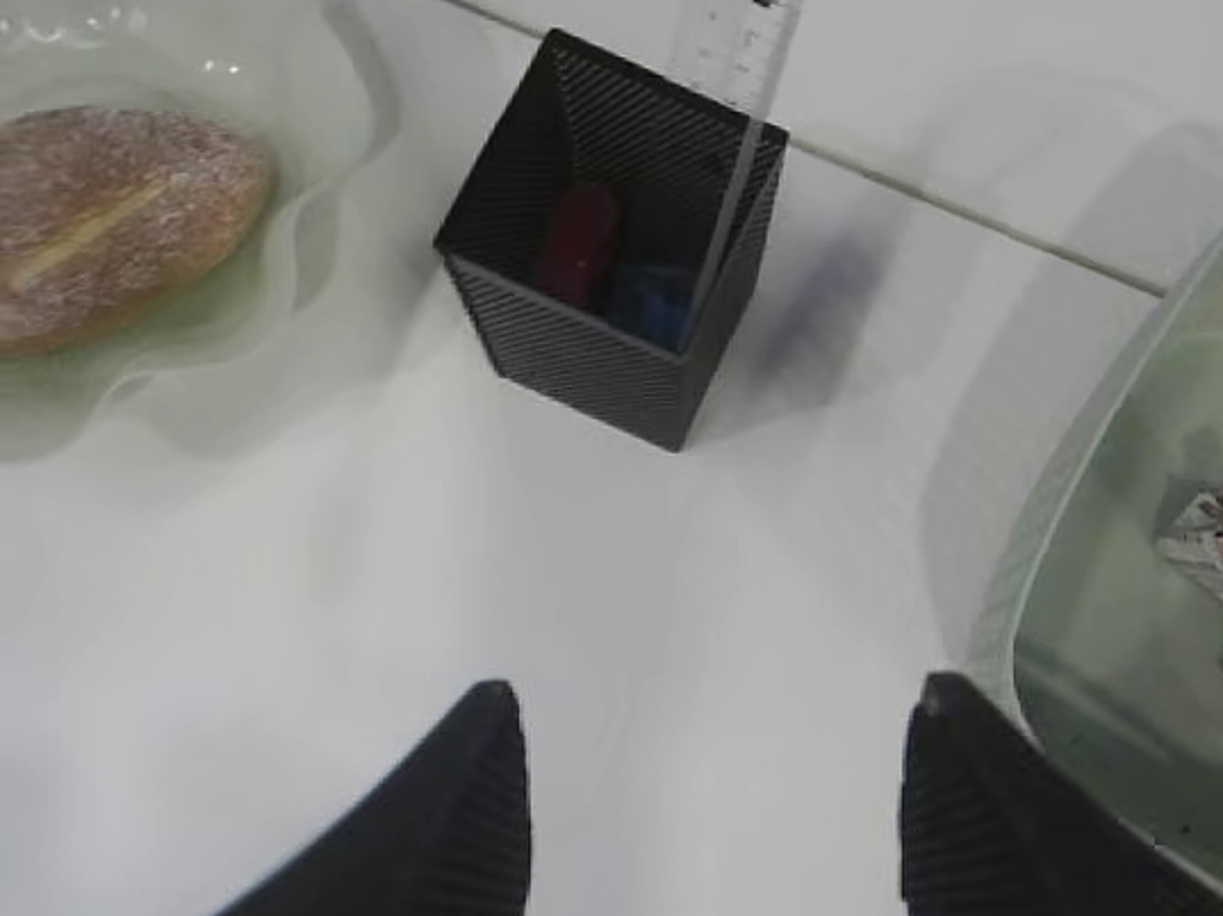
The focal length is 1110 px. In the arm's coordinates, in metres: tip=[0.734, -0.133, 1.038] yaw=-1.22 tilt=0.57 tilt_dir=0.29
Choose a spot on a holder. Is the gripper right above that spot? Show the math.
Holder: pixel (604, 267)
Going straight down, the gripper lands at: (668, 661)
Error right in the image ≈ -0.020 m
Error up in the image ≈ 0.128 m
Image right, in the arm's axes = (cos(yaw), sin(yaw)) = (cos(-1.22), sin(-1.22)) = (0.344, -0.939)
Image up, in the arm's axes = (-sin(yaw), cos(yaw)) = (0.939, 0.344)
Move = error right * image right + error up * image up = -0.020 * (0.344, -0.939) + 0.128 * (0.939, 0.344) = (0.113, 0.063) m
New position = tip + move = (0.734, -0.133) + (0.113, 0.063) = (0.847, -0.070) m
Length of the move = sqrt(0.113^2 + 0.063^2) = 0.129 m
Lined up (within 0.02 m)? 0.129 >= 0.02, so no
